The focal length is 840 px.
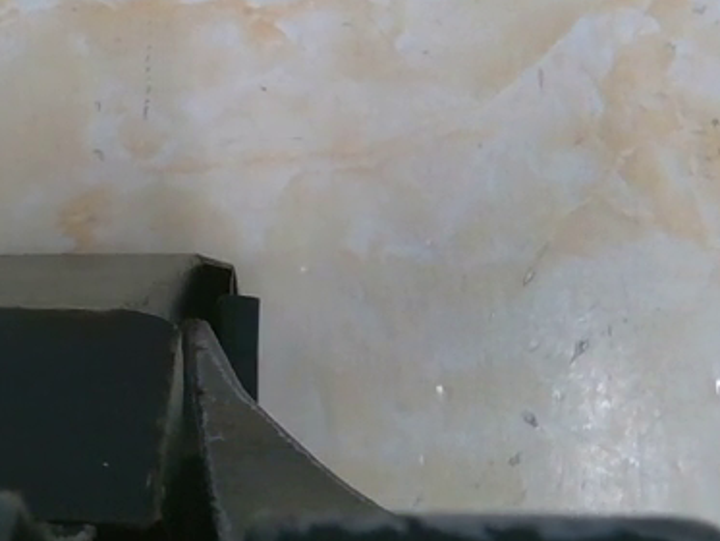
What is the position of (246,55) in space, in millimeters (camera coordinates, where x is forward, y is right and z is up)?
(188, -26, 49)

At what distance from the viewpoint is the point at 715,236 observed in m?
0.186

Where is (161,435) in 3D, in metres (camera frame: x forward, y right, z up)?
(0.089, -0.022, -0.018)

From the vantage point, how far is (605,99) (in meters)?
0.189

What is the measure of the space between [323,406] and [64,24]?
10.8 cm

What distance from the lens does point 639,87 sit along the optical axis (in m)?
0.190

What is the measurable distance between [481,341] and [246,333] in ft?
0.161

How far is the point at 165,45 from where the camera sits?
18.8 cm

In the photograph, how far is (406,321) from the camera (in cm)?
18.3

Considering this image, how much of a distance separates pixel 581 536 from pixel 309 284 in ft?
0.487

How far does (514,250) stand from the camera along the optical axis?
0.185 m

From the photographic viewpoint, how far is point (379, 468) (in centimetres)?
17.9

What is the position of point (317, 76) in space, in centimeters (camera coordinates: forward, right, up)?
(18.8, -1.0, 4.4)

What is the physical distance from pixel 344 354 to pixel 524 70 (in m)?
0.073

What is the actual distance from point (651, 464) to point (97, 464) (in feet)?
0.426

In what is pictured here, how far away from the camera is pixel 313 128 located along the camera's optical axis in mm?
187

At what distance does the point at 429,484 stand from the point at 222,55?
0.340ft

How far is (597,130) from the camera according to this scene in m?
0.188
